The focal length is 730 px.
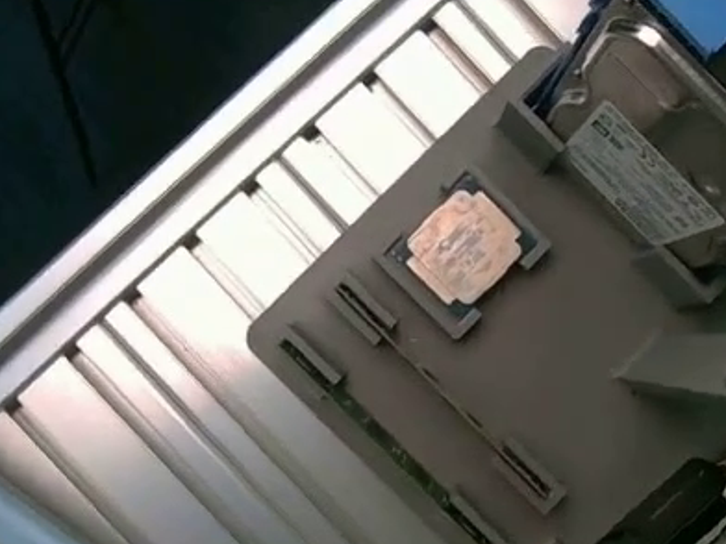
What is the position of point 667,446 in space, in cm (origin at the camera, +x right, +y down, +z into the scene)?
(14.8, 8.5, 33.8)

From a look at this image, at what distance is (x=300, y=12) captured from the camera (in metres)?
1.214

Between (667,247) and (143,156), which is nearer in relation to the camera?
(667,247)

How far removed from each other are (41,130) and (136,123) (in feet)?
0.511

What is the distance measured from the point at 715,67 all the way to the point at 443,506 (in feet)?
0.704

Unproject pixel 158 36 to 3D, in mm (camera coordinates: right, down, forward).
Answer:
(-324, -375, 1227)

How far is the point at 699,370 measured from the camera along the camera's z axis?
262 millimetres

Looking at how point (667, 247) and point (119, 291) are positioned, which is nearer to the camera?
point (667, 247)

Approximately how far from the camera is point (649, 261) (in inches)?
13.02

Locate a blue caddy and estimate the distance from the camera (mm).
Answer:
(700,161), 239 mm

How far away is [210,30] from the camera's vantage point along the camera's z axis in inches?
48.06

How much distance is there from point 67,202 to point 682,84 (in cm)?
114.5

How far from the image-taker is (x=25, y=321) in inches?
14.54

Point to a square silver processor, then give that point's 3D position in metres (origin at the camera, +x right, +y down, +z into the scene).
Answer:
(465, 247), at (0.048, -0.011, 0.340)

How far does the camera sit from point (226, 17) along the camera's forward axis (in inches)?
48.10

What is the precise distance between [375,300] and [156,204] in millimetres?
125

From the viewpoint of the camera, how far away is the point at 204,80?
1.210 meters

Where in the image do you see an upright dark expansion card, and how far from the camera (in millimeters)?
(662,533), 275 millimeters

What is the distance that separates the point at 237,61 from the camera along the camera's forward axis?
1209 millimetres

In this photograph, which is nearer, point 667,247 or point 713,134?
point 713,134
